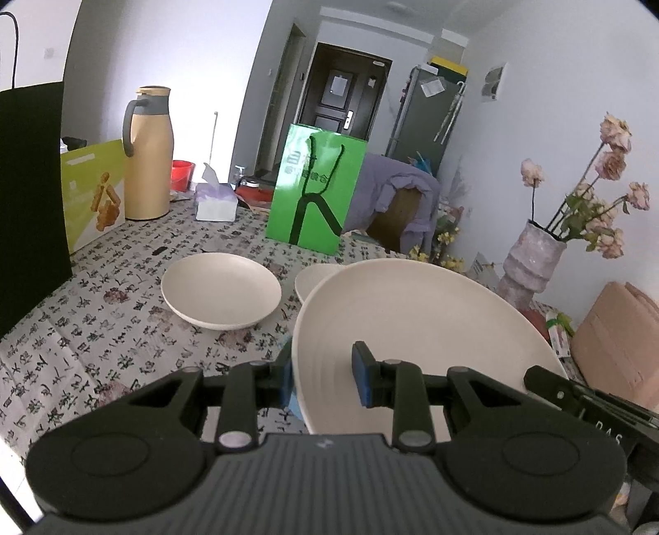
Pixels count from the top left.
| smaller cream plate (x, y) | 220,288 |
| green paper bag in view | yes |
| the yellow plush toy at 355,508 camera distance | not in view |
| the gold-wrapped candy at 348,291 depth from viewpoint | not in the image |
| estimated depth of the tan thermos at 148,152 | 581 mm |
